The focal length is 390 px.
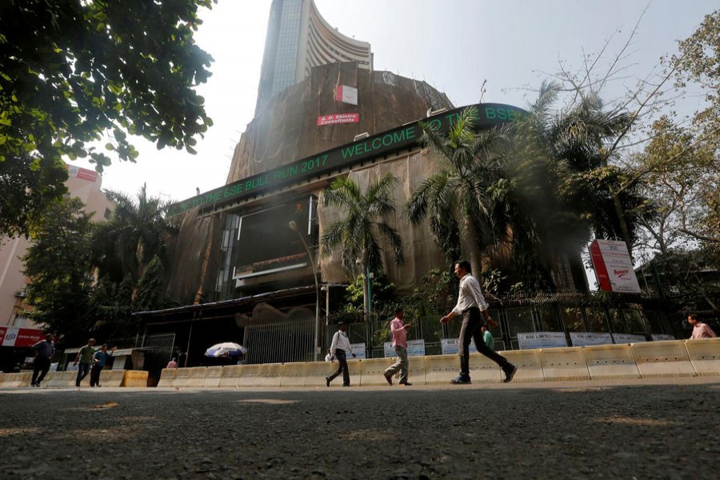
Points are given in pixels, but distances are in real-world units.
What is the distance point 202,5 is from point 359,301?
1515 centimetres

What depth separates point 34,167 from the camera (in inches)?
222

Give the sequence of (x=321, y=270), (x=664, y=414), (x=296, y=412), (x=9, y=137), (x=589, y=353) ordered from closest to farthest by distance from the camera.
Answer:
1. (x=664, y=414)
2. (x=296, y=412)
3. (x=9, y=137)
4. (x=589, y=353)
5. (x=321, y=270)

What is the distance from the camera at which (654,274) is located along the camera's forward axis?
17594 mm

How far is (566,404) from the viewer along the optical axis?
2.63 meters

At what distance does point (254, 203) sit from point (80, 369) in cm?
1806

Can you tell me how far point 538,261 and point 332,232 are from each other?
29.3 feet

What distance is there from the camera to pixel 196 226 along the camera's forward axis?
30.7m

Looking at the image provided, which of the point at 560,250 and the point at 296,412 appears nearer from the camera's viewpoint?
the point at 296,412

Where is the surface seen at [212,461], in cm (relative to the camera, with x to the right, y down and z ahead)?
(-53, 79, 139)

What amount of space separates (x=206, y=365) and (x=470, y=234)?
17.8 meters

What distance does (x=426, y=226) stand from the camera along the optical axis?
64.6 feet

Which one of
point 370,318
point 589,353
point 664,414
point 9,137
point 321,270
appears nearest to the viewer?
point 664,414

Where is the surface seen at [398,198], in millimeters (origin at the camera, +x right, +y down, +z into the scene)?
(2166, -2300, 21625)

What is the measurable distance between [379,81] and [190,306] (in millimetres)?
23980

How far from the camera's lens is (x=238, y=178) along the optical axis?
114ft

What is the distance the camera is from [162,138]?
527 centimetres

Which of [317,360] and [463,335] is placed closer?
[463,335]

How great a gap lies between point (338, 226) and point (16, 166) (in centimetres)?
1158

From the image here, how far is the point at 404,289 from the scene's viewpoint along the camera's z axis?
1938 centimetres

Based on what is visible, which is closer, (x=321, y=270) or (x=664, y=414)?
(x=664, y=414)

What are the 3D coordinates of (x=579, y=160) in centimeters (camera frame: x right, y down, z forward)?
(982, -356, 1733)

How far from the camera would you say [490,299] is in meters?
14.6
